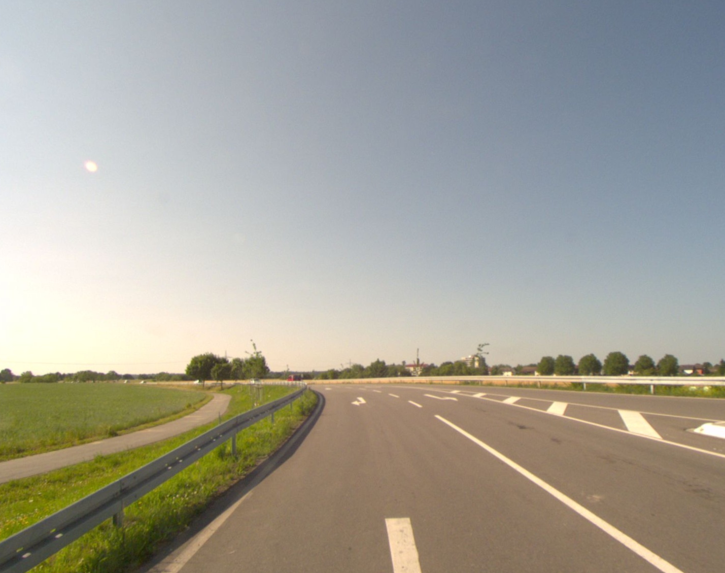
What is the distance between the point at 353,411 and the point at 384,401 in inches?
160

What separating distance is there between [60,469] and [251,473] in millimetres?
9113

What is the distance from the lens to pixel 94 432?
2256 centimetres

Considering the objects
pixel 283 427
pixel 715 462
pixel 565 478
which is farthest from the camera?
pixel 283 427

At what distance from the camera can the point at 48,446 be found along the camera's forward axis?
1852 centimetres

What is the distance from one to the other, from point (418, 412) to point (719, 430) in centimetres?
888

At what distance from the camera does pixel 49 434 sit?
66.0 ft

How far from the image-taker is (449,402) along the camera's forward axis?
1898 cm

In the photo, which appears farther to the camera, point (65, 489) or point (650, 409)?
point (650, 409)

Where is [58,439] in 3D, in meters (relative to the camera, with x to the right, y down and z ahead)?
(-13.27, 6.67, 20.08)

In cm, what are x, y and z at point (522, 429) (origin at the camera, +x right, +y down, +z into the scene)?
(401, 349, 1086)

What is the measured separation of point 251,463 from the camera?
8.11 metres

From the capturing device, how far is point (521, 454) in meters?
7.84

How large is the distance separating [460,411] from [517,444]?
21.0 ft

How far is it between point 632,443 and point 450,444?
11.8ft

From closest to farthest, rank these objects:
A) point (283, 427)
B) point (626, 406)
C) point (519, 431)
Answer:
point (519, 431), point (283, 427), point (626, 406)

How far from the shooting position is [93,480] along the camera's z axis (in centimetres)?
1157

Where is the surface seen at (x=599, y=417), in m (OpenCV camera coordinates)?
(6.81, 3.67, 12.40)

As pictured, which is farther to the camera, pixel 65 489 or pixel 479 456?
pixel 65 489

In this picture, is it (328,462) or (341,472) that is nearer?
(341,472)

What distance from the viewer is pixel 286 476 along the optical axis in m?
7.11

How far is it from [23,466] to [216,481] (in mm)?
11231

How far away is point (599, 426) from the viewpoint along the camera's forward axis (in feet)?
35.5
